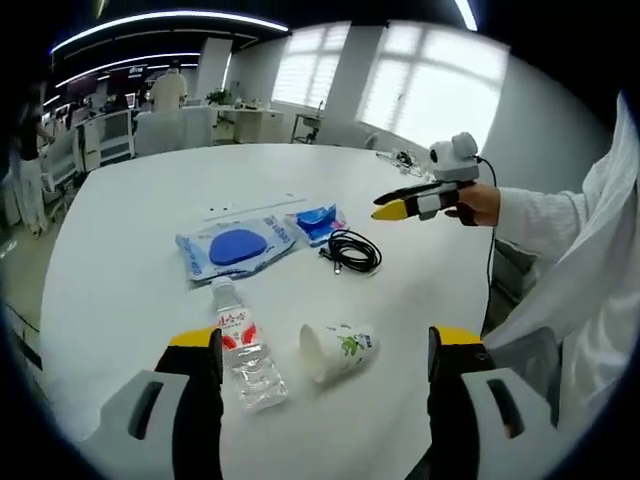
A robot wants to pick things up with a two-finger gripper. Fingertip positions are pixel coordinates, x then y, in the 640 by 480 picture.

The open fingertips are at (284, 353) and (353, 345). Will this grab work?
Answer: No

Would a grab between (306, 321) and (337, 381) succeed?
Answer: Yes

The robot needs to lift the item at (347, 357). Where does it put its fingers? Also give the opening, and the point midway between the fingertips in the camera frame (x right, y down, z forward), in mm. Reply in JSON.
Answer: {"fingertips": [[322, 321], [359, 377]], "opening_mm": 89, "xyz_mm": [18, 136, 233]}

